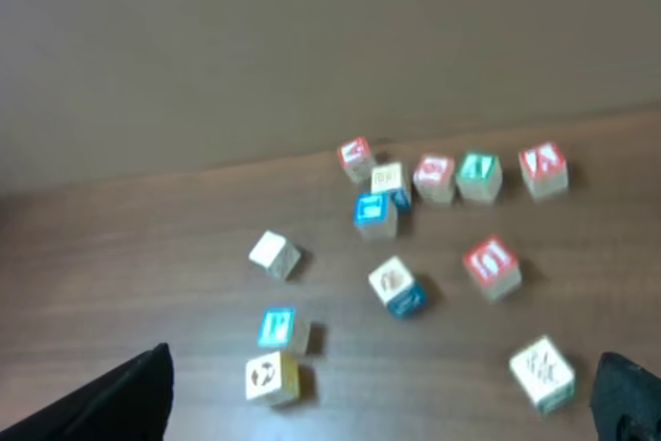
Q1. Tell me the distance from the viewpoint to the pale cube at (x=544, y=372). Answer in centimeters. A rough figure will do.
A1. 30

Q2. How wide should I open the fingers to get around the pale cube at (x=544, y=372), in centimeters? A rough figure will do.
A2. 3

